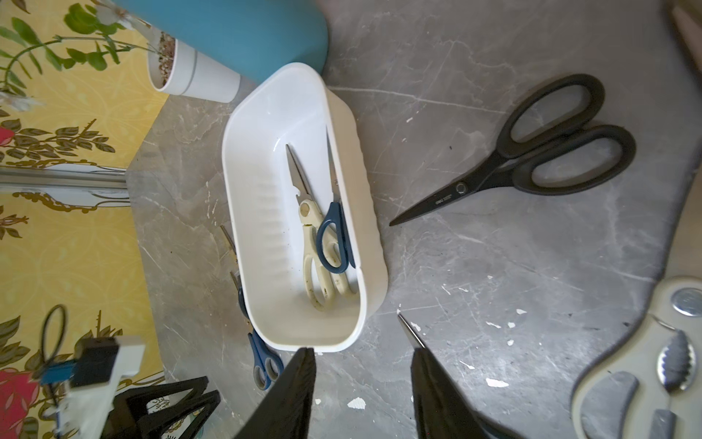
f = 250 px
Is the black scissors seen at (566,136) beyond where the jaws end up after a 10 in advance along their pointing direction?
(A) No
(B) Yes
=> (A)
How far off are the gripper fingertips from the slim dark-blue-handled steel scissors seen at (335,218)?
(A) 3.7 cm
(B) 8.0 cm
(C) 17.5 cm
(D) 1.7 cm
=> (C)
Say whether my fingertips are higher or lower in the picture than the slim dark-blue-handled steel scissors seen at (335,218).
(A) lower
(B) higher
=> (A)
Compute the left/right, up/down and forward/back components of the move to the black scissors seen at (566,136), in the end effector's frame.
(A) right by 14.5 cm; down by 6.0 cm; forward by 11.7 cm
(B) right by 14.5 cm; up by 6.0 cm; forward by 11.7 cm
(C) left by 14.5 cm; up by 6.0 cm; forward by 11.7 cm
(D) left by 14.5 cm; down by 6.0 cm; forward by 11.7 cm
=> (B)
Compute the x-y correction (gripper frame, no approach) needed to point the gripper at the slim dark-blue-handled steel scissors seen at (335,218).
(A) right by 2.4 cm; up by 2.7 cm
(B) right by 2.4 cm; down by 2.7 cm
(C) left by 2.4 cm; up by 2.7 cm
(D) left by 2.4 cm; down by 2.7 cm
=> (D)
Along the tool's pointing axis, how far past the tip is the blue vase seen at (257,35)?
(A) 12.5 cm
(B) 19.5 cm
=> (B)
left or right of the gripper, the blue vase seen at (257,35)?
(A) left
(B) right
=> (A)
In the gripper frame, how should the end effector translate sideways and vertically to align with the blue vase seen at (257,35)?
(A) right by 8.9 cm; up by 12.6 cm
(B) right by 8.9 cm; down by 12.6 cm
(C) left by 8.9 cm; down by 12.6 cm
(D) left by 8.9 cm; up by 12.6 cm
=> (D)
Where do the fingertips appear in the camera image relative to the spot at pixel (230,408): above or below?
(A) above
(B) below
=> (A)
